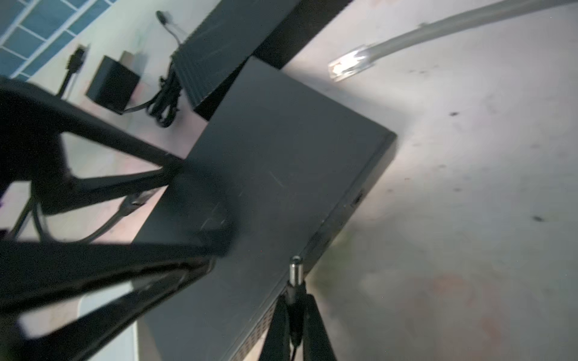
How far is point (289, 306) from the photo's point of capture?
0.273 ft

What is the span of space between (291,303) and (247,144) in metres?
0.081

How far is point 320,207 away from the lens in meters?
0.093

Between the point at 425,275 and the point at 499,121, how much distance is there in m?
0.074

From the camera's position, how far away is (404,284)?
95 mm

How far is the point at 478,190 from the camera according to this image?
9.1 cm

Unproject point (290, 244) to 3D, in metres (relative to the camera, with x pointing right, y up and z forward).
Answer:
(-0.002, -0.024, 0.095)

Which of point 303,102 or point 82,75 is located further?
point 82,75

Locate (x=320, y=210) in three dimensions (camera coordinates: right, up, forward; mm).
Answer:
(12, -10, 92)

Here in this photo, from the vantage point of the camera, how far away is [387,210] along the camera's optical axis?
10.4cm

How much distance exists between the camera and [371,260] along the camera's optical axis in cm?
10.3

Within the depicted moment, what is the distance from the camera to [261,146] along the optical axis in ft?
0.377

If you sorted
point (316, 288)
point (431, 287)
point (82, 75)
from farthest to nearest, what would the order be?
point (82, 75), point (316, 288), point (431, 287)

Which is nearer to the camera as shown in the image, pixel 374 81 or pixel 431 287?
pixel 431 287

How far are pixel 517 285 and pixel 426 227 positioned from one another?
36 millimetres

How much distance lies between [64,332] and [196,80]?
0.471 feet

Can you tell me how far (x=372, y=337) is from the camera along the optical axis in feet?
0.315
